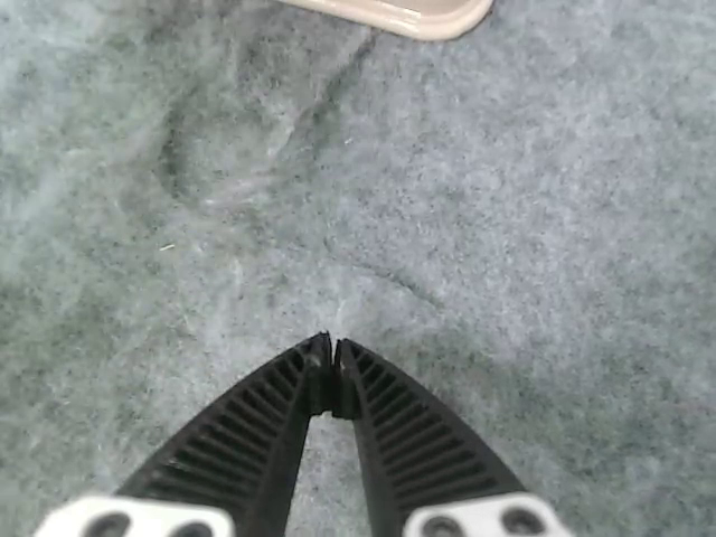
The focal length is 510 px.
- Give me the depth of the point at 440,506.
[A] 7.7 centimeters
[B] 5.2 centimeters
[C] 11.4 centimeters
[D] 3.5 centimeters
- [A]
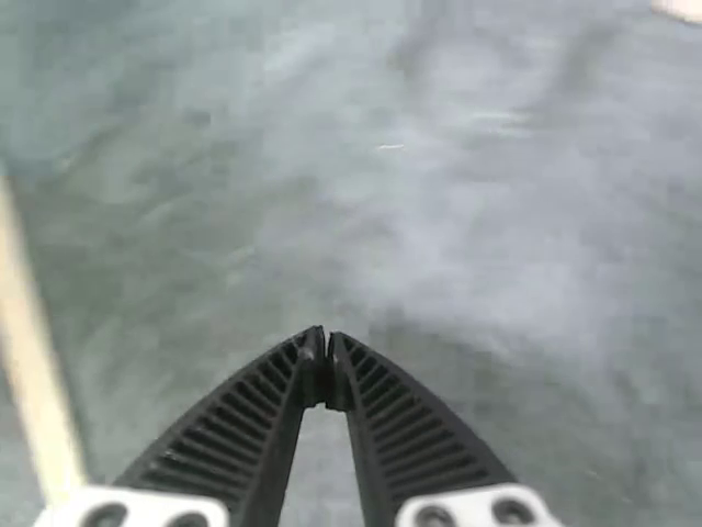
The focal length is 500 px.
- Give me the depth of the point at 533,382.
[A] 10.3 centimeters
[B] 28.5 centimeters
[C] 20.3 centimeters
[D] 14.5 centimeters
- [D]
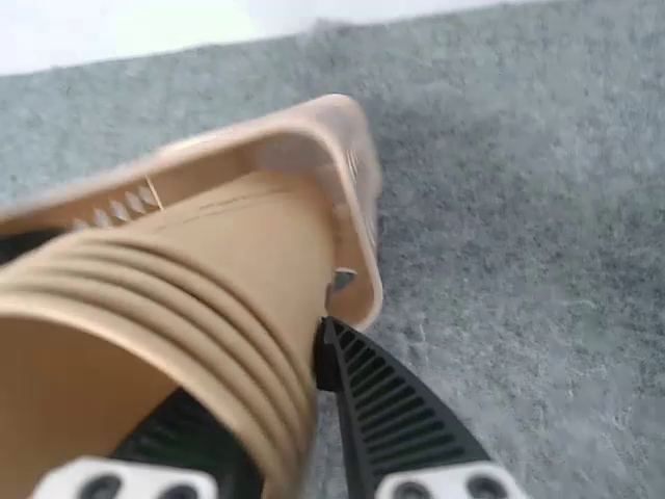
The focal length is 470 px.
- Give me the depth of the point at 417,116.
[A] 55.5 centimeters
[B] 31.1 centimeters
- [B]
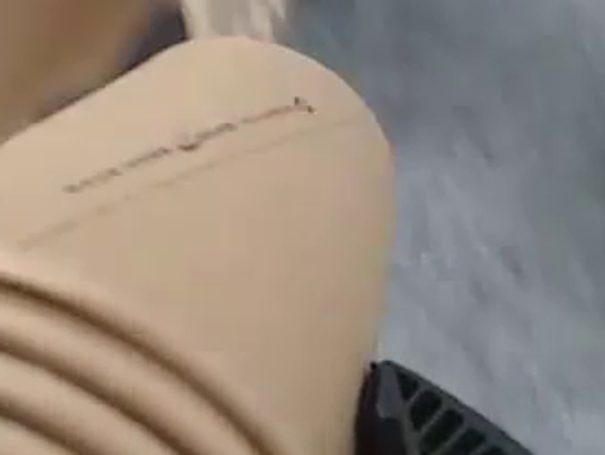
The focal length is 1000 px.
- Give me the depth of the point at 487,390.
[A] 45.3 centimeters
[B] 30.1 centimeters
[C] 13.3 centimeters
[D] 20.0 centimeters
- [B]
